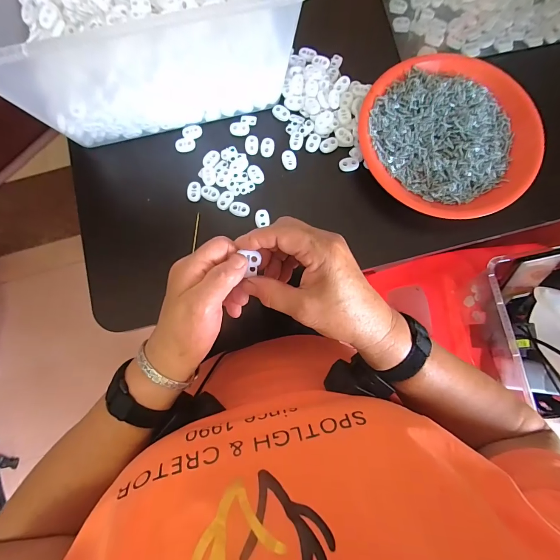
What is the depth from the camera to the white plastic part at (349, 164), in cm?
35.9
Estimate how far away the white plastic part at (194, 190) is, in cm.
35.5
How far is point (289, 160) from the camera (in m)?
0.36
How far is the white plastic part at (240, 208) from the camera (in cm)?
35.1
